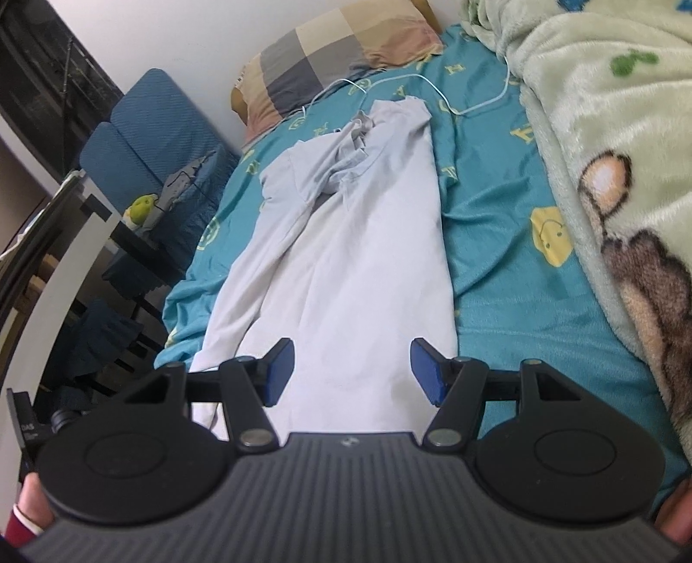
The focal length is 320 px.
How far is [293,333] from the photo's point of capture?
0.314m

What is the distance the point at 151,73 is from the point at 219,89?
1.136 feet

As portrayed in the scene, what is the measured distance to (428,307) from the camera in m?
0.253

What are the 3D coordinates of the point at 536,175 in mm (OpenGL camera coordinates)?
(215, 110, -318)

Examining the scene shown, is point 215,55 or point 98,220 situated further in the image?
point 215,55

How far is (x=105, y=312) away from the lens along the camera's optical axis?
103.1cm

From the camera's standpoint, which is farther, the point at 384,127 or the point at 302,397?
the point at 384,127

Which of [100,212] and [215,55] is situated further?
[215,55]

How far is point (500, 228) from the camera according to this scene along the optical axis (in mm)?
299

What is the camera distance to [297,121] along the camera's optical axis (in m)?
0.844

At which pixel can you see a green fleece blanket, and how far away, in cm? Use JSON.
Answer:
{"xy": [606, 152], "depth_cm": 14.3}

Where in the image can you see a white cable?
[437, 89]

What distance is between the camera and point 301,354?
285mm

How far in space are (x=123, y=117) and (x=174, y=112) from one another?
0.893ft

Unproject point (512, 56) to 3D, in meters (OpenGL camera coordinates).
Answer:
(0.228, 0.302, -0.341)

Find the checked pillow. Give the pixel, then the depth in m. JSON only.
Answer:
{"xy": [342, 56], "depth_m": 0.834}

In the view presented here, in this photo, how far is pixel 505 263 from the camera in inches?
10.75

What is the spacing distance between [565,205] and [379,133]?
0.340m

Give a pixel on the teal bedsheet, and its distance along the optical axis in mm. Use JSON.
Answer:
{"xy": [498, 243], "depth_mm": 288}

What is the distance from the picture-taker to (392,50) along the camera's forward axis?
781 mm

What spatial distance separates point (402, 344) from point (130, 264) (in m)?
1.293
